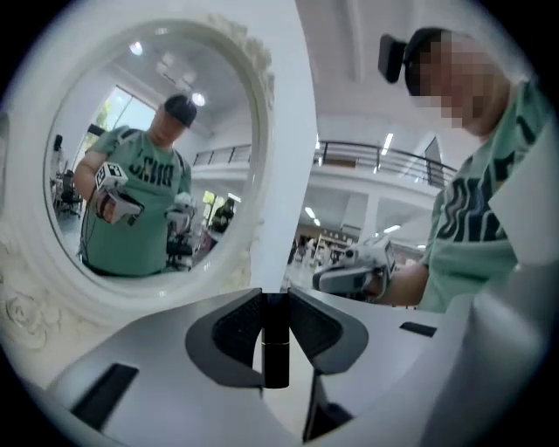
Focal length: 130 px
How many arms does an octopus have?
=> Eight
Which is nearer to us in this shot, the dark balcony railing at pixel (x=385, y=156) or pixel (x=243, y=213)? Tell me briefly.
=> The closer one is pixel (x=243, y=213).
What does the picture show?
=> A gripper's-eye view of a person in a green T-shirt and dark cap holding a handheld device beside an ornate white-framed mirror that reflects them.
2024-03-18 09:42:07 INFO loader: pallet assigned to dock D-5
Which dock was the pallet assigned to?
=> D-5
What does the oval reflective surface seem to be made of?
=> It seems to be made of glass.
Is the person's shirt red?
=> No, it's green.
